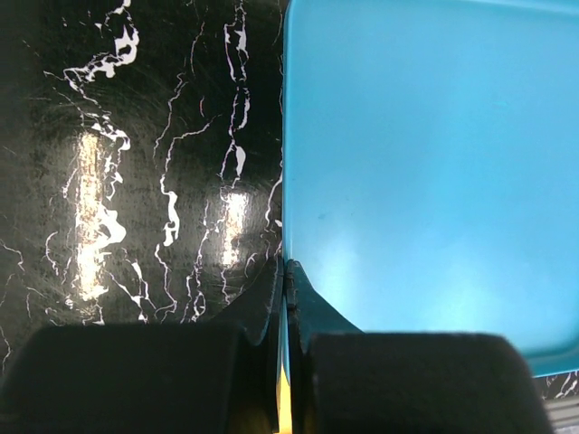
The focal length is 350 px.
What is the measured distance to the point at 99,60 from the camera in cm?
26.9

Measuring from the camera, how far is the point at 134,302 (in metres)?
0.335

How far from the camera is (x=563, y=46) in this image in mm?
150

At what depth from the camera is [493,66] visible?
14.2 cm

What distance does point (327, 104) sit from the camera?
13.0 centimetres

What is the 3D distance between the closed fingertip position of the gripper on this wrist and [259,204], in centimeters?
20.1

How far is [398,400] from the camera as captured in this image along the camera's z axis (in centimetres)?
3.4

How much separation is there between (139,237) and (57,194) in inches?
2.88

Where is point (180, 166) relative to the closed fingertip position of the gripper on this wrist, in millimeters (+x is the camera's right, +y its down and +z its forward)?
(-96, -67, 162)

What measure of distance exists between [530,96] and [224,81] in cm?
23.0

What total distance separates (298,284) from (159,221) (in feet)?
0.786

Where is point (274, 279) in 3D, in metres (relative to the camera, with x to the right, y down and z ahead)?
(-0.005, 0.019, 0.113)

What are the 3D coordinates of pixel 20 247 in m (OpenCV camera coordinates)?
(-0.225, 0.022, 0.290)

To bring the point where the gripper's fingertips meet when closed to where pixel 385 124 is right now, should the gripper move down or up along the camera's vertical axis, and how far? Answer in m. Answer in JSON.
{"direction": "up", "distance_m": 0.057}

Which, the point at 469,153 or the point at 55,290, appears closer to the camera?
the point at 469,153

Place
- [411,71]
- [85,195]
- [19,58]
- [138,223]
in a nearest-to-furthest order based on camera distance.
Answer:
[411,71]
[19,58]
[85,195]
[138,223]

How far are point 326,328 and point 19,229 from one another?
1.020ft

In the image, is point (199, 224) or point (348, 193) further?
point (199, 224)

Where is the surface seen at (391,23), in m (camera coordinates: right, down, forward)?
(0.037, -0.073, 0.129)

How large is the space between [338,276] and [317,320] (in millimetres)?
59

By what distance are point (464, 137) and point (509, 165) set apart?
2.7 centimetres

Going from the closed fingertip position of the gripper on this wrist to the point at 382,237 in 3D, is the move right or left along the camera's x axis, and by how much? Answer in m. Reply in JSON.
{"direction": "right", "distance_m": 0.039}

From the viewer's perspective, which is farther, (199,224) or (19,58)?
(199,224)

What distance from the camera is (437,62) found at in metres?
0.136

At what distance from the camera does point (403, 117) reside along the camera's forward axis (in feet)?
0.451

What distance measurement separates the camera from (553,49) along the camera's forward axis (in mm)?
149

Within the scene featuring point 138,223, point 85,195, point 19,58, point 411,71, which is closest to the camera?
point 411,71
